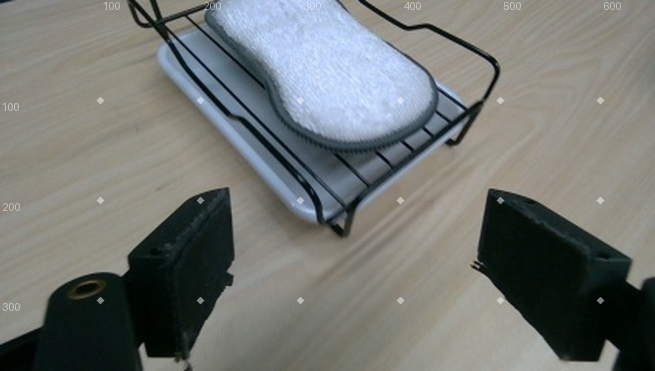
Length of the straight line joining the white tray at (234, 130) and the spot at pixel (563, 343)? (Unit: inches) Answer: 7.1 inches.
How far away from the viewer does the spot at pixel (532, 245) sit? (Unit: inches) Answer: 3.1 inches.
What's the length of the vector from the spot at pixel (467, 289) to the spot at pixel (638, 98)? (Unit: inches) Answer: 9.8 inches.
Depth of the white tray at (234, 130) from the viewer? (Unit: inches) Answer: 7.9 inches.
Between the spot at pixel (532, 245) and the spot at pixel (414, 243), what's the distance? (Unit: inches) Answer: 4.6 inches.
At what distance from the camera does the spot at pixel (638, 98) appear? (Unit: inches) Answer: 11.0 inches.
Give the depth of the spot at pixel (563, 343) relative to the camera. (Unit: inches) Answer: 2.8 inches.
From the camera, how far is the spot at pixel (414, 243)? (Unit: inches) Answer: 7.6 inches.
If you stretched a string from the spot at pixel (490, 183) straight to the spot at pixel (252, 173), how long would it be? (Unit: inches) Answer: 6.1 inches.
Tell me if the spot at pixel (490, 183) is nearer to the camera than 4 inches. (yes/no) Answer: No.
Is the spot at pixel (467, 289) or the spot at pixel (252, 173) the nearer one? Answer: The spot at pixel (467, 289).
